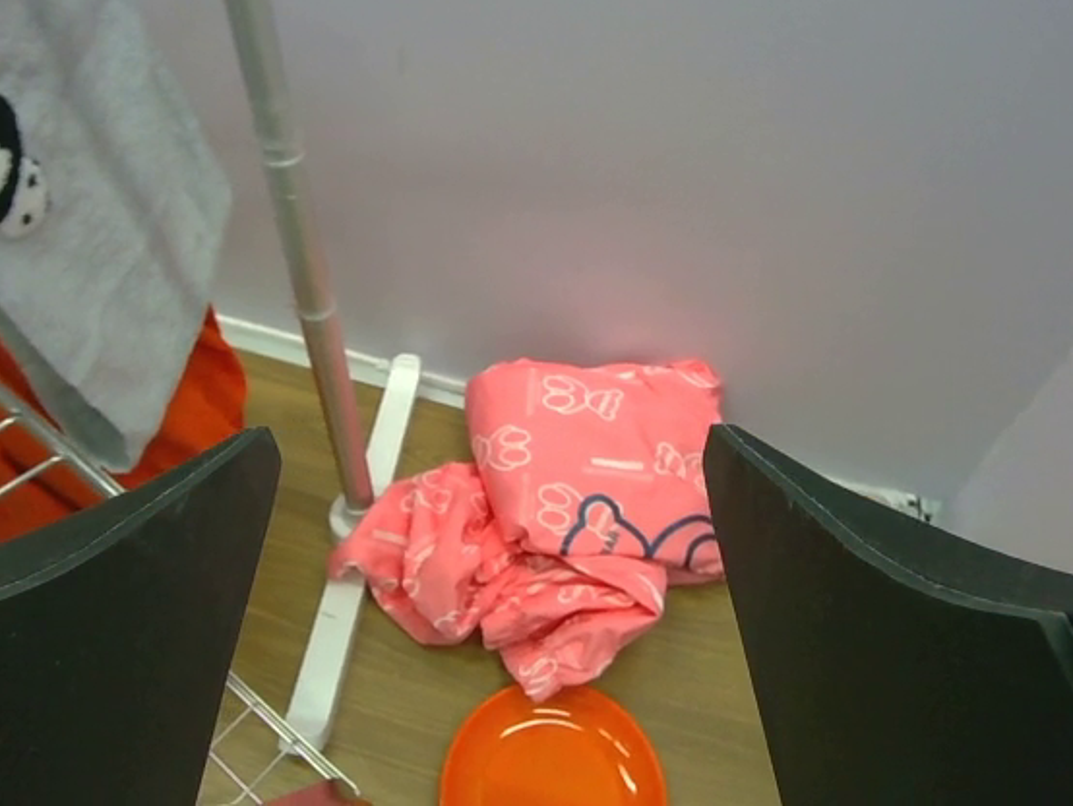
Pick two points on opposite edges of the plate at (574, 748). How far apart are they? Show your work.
Physical span ≈ 13.8 cm
Edges: (452, 745), (649, 745)
Span in pixels = 649 − 452 = 197 px
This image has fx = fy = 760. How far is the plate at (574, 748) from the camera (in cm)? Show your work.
Depth = focal length × physical span ÷ span in pixels = 760 × 13.8 ÷ 197 = 53.2 cm
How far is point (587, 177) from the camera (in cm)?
59.1
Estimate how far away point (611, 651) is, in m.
0.529
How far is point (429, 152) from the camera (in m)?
0.615
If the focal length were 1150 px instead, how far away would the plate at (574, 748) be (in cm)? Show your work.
Depth = focal length × physical span ÷ span in pixels = 1150 × 13.8 ÷ 197 = 80.6 cm
